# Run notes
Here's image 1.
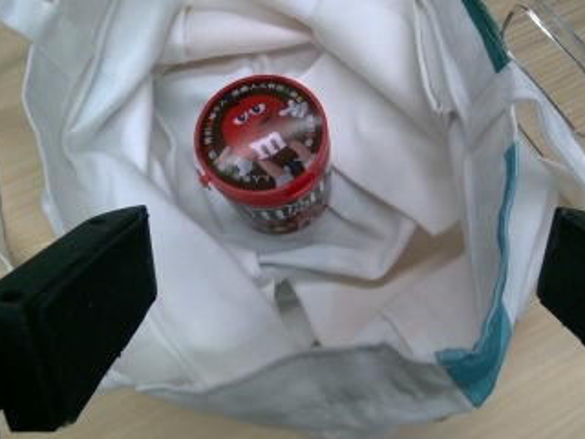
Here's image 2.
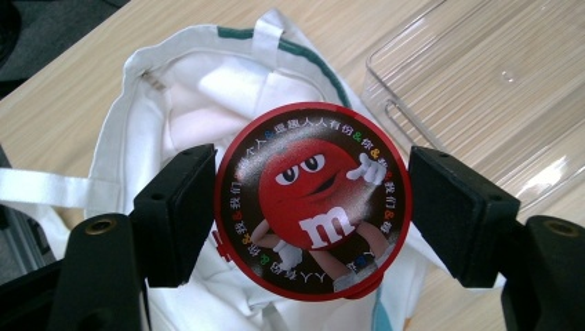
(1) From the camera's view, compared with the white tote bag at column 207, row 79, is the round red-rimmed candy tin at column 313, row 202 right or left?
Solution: right
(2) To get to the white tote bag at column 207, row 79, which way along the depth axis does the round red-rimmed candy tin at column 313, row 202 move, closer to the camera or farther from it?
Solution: farther
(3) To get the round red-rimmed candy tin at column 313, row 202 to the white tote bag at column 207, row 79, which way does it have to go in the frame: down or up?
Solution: up
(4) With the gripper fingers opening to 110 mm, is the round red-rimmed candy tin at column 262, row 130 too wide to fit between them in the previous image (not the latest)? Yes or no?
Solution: No
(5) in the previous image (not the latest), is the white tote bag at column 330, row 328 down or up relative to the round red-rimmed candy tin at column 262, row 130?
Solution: down
